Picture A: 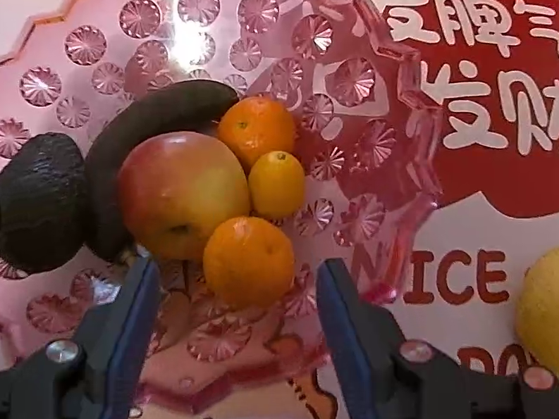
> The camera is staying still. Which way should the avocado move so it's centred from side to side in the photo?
Right
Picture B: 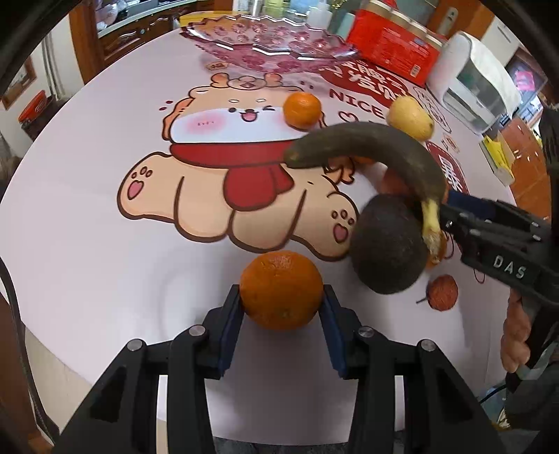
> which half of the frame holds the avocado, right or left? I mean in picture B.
Right
